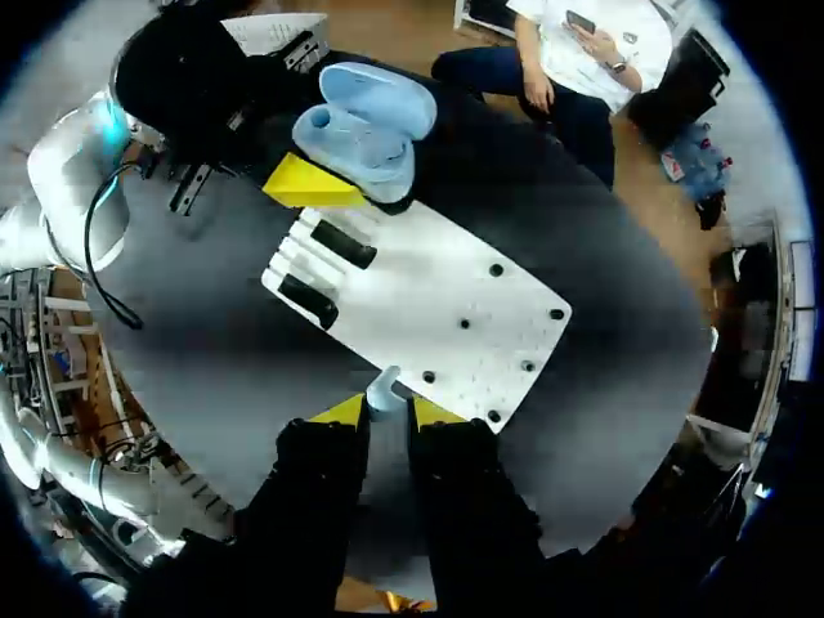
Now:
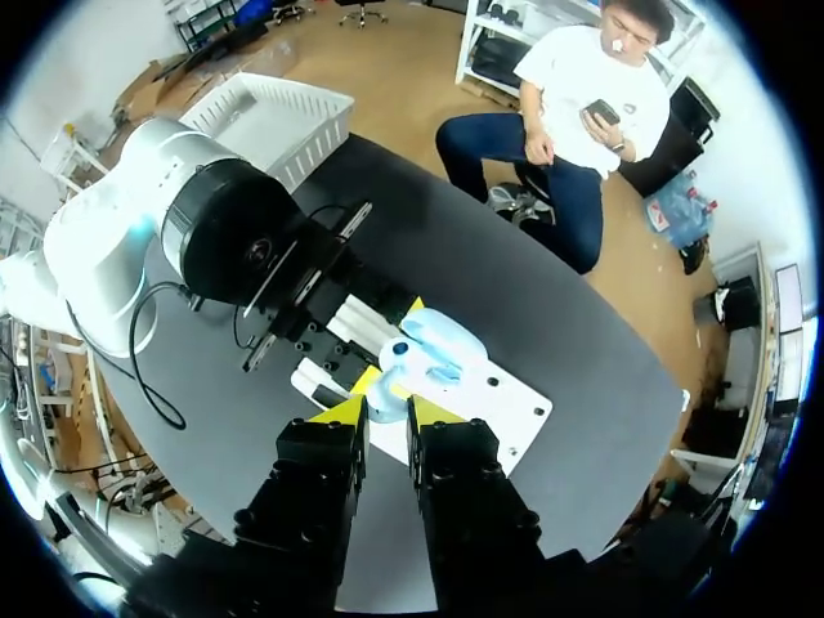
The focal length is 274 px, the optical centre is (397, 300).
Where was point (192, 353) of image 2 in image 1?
[171, 274]
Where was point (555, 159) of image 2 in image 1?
[558, 88]
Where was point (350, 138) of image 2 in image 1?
[334, 52]
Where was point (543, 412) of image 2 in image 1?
[563, 315]
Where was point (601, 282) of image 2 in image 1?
hidden
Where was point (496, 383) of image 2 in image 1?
[500, 271]
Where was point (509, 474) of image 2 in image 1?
[524, 398]
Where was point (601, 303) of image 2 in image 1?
[617, 203]
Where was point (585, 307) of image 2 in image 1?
[599, 203]
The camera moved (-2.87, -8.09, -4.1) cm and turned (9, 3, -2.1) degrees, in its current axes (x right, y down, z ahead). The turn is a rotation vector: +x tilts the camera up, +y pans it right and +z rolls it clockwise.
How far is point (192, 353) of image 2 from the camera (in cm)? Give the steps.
Same point in image 1: (171, 274)
Lens distortion: too large to triangulate
Estimated depth: about 30.8 cm
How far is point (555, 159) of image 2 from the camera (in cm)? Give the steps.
Same point in image 1: (558, 88)
Lens distortion: too large to triangulate
Estimated depth: about 69.7 cm
